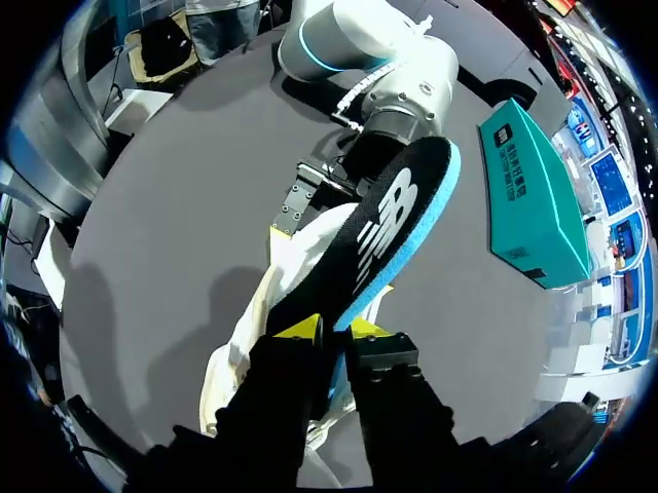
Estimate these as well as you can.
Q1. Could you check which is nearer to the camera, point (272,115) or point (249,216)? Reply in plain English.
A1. Point (249,216) sits closer.

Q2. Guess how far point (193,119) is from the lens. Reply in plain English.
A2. I'd say 23.9 cm.

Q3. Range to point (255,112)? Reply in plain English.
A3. Maybe 26.7 cm.

